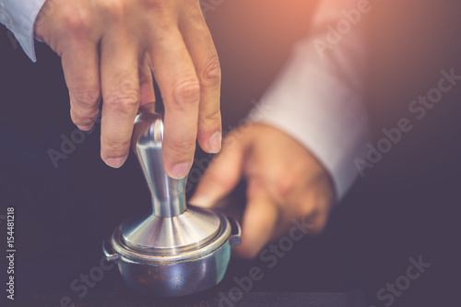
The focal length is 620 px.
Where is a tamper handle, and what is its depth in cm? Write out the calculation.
Pixel: (154, 164)
Endpoints: (140, 107), (171, 216)
Apparent size = √((171 - 140)² + (216 - 107)²) = 113 px
Actual size ≈ 6.5 cm
Depth = focal length · actual size / apparent size = 620 · 6.5 / 113 = 35.7 cm
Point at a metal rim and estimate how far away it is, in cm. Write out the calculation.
Pixel: (172, 257)
Endpoints: (117, 253), (228, 240)
Apparent size = √((228 - 117)² + (253 - 240)²) = 112 px
Actual size ≈ 6.3 cm
Depth = focal length · actual size / apparent size = 620 · 6.3 / 112 = 34.9 cm
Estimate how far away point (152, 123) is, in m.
0.34
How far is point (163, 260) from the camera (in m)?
0.34
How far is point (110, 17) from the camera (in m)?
0.35
